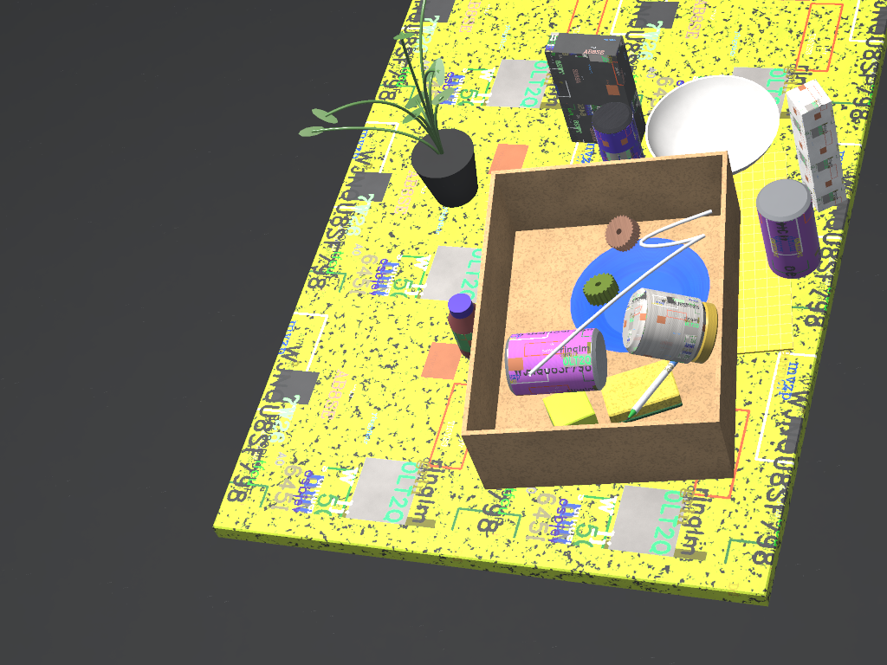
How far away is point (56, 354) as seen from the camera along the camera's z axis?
13.174 ft

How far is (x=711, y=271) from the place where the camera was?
2613 millimetres

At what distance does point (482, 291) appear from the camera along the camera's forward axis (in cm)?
253.8

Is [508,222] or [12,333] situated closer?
[508,222]

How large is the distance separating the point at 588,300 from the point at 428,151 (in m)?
0.326

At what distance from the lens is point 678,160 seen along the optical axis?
8.477 ft

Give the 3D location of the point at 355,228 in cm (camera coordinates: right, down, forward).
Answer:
(-11.9, -14.1, 281.4)

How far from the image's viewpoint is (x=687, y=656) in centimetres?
330.0

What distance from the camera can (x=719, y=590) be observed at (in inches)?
92.66

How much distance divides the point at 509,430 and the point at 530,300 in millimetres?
301

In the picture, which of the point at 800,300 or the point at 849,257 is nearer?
the point at 800,300

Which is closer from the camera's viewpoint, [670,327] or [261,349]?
[670,327]

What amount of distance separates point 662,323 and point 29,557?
1728 millimetres

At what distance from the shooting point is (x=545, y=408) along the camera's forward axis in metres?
2.553

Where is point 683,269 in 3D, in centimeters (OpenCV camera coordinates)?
(29.9, -7.8, 259.2)

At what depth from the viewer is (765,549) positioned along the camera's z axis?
2.368m

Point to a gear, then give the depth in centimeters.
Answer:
(622,233), 261.1 centimeters

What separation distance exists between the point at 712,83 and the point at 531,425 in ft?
1.805
